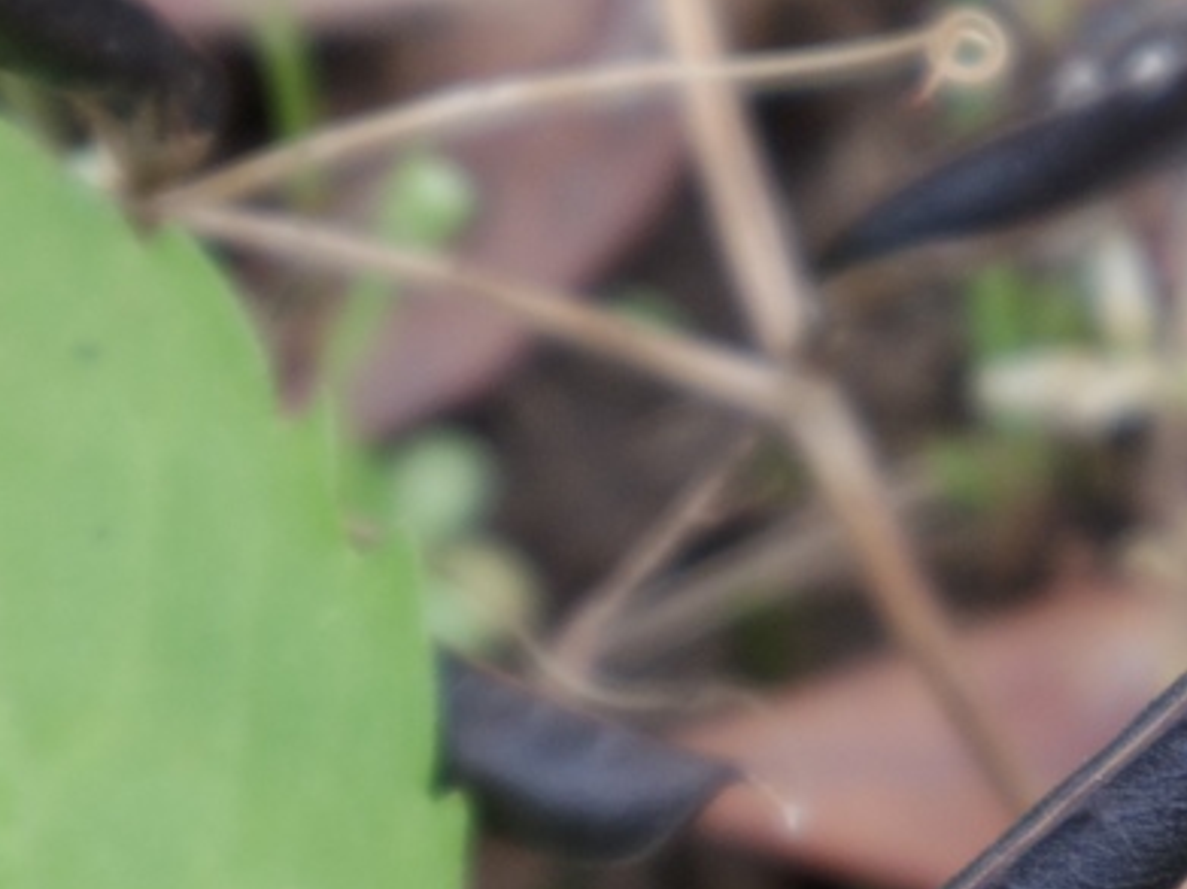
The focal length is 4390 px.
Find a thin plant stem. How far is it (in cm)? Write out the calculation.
Location: (538, 95)
Edge pixels: (159, 201), (1003, 34)
Span in the image = √((1003 − 159)² + (201 − 34)²) = 860 px
True span ≈ 3.0 cm
Depth = focal length × true span ÷ span in the image = 4390 × 3.0 ÷ 860 = 15.3 cm
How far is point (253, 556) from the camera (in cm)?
14.3
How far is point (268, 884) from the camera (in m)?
0.142
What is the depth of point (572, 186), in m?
0.195
